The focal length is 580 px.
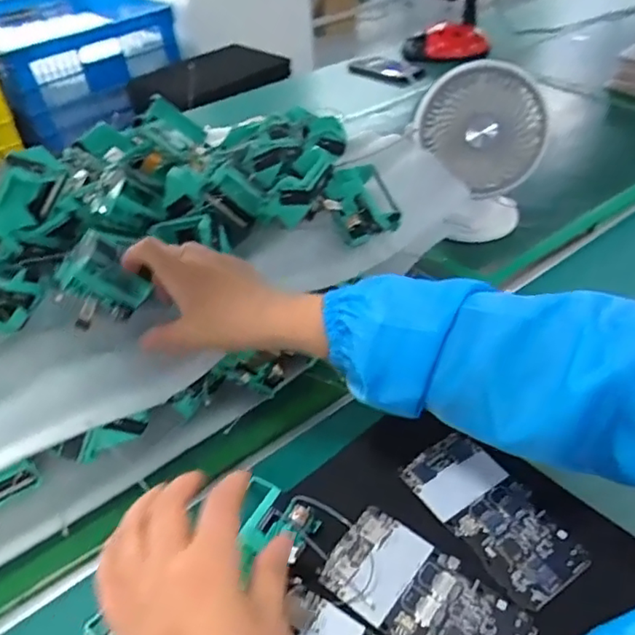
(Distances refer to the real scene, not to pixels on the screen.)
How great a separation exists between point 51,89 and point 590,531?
1614mm

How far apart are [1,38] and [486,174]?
7.275 feet

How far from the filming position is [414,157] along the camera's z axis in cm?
63.6

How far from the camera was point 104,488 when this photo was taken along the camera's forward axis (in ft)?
1.538

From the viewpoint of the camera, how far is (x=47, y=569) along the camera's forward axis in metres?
0.436

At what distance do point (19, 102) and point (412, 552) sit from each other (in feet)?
4.988

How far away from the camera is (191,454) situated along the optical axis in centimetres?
50.3

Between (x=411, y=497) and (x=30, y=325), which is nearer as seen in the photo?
(x=411, y=497)

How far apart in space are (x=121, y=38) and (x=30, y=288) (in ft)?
4.246

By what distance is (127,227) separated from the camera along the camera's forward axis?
0.571 metres

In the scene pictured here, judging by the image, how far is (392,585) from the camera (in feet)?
1.269

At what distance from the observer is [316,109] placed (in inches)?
56.82

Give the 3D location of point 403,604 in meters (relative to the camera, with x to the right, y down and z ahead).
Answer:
(0.056, 0.186, 0.377)

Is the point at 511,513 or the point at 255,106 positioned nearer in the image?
the point at 511,513

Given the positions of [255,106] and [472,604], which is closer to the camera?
[472,604]

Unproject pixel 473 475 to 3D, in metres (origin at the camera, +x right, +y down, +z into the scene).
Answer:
(0.120, 0.122, 0.447)

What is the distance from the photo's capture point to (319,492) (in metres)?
0.435

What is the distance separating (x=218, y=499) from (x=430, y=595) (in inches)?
6.61

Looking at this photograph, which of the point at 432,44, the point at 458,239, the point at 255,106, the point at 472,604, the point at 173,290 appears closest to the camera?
the point at 472,604

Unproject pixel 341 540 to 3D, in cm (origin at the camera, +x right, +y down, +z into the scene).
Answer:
(1.7, 15.6, 40.8)

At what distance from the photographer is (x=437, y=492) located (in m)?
0.434

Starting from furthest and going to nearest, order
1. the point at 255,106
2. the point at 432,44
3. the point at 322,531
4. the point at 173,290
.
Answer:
the point at 432,44
the point at 255,106
the point at 173,290
the point at 322,531

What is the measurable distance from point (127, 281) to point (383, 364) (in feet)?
0.804
